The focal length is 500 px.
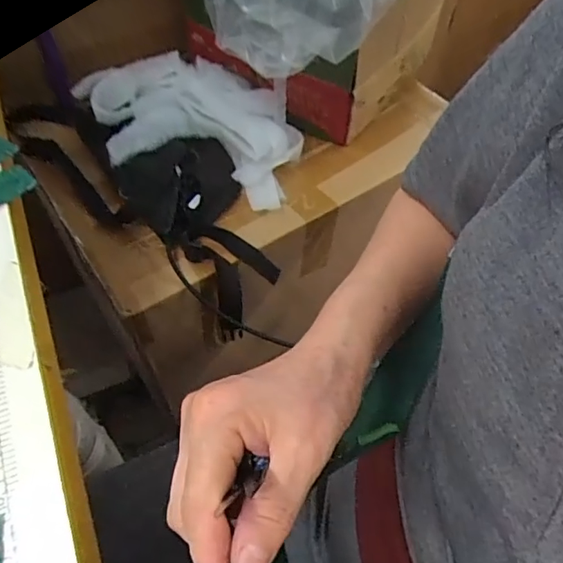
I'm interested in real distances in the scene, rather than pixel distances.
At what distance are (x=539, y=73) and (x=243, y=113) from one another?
0.478 meters

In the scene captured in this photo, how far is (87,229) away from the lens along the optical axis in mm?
626

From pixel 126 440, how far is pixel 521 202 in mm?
927

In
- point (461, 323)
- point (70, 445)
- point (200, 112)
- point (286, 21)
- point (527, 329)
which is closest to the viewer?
point (527, 329)

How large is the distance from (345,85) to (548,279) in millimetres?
519

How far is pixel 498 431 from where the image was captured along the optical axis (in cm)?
19.7

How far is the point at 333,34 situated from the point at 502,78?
343 mm

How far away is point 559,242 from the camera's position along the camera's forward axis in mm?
195

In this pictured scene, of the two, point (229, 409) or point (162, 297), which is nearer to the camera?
point (229, 409)

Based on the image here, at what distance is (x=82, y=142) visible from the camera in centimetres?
67.9

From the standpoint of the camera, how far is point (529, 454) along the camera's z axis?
0.188 metres

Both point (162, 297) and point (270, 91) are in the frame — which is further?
point (270, 91)

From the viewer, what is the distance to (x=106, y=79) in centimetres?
64.7

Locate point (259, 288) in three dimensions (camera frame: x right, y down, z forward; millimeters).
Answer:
(-30, 9, 678)

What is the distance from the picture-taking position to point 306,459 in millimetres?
202

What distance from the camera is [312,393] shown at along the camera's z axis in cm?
21.6

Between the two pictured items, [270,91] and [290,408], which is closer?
[290,408]

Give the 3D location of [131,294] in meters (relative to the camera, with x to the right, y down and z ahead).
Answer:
(-0.172, 0.015, 0.576)

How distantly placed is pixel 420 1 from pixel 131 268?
20.42 inches

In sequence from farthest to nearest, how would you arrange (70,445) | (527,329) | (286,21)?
(286,21) → (70,445) → (527,329)

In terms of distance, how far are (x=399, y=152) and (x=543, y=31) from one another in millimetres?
550

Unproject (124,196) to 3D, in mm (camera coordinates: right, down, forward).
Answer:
(-198, -107, 635)

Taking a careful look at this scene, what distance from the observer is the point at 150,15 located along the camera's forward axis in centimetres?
76.3
